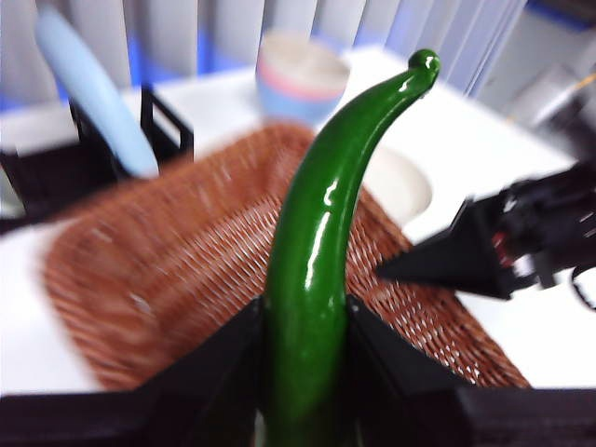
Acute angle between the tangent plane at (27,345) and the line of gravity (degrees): 90°
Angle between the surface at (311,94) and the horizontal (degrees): 89°
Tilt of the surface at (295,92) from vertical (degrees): 2°
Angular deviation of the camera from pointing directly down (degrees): 46°
